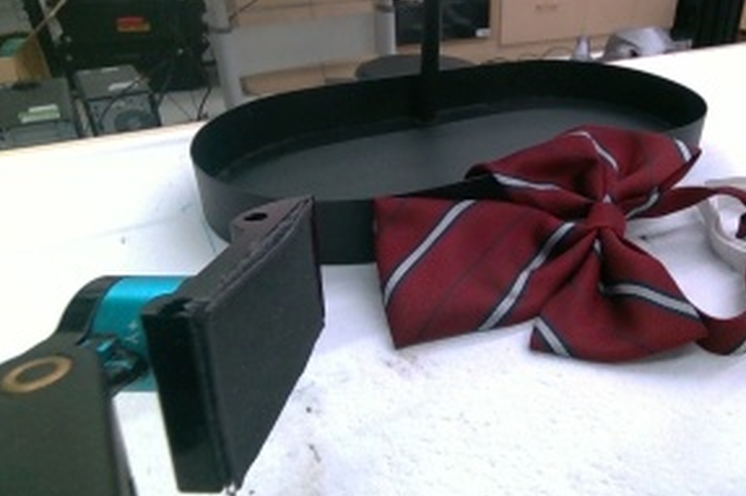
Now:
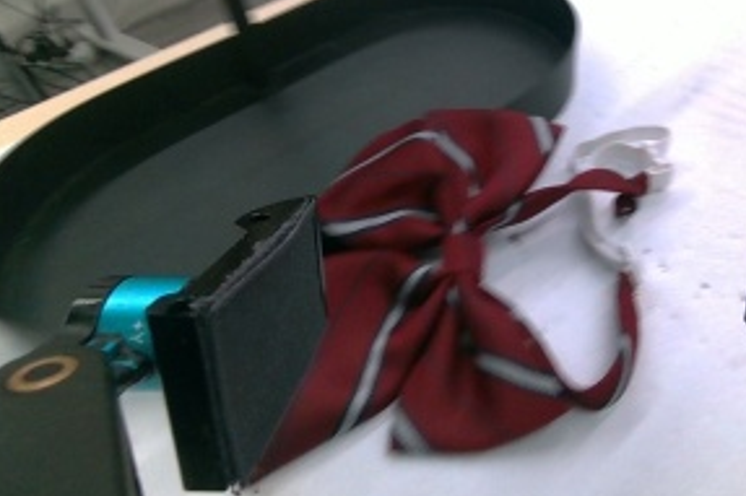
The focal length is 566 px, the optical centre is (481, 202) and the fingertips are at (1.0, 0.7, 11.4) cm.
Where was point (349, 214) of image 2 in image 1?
[515, 173]
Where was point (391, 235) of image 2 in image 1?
[545, 197]
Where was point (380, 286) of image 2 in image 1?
[530, 235]
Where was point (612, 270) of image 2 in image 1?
[737, 269]
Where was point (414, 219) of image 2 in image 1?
[565, 193]
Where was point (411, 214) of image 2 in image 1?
[562, 190]
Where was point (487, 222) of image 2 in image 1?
[631, 200]
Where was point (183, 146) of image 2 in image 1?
[355, 144]
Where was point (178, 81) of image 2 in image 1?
[362, 99]
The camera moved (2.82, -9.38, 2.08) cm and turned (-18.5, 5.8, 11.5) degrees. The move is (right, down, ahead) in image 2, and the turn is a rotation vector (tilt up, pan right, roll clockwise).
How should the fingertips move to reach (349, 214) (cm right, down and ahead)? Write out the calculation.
In image 1: (515, 173)
Lens distortion: small
Without the rotation = (515, 173) rotated by (18.5, -5.8, -11.5) degrees = (432, -20)
Parallax in y = -20 - 214 = -234 px
Pixels from centre = -20 - 202 = -222 px
Depth = (focal length * move down - pixels from centre * move ahead) / parallax = (566 * (-9.38) - (-222) * 2.08) / (-234) = (-5309.08 - (-461.76)) / (-234) = -4847.32 / (-234) = 20.7 cm
Right of the camera = (x - centre x) * depth / focal length = (349 - 481) * 20.7 / 566 = -4.8 cm
Down from the camera = (y - centre y) * depth / focal length = (214 - 202) * 20.7 / 566 = 0.4 cm
From the fingertips = (right, down, depth) - fingertips = (-4.8, 0.4, 20.7) - (1.0, 0.7, 11.4) = (-5.8, -0.3, 9.3) cm
Would the fingertips close on that exact spot? no
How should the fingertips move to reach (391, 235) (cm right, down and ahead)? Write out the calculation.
In image 1: (545, 197)
Lens distortion: small
Without the rotation = (545, 197) rotated by (18.5, -5.8, -11.5) degrees = (468, 1)
Parallax in y = 1 - 235 = -234 px
Pixels from centre = 1 - 202 = -201 px
Depth = (focal length * move down - pixels from centre * move ahead) / parallax = (566 * (-9.38) - (-201) * 2.08) / (-234) = (-5309.08 - (-418.08)) / (-234) = -4891 / (-234) = 20.9 cm
Right of the camera = (x - centre x) * depth / focal length = (391 - 481) * 20.9 / 566 = -3.3 cm
Down from the camera = (y - centre y) * depth / focal length = (235 - 202) * 20.9 / 566 = 1.2 cm
From the fingertips = (right, down, depth) - fingertips = (-3.3, 1.2, 20.9) - (1.0, 0.7, 11.4) = (-4.3, 0.5, 9.5) cm
Would the fingertips close on that exact spot? no
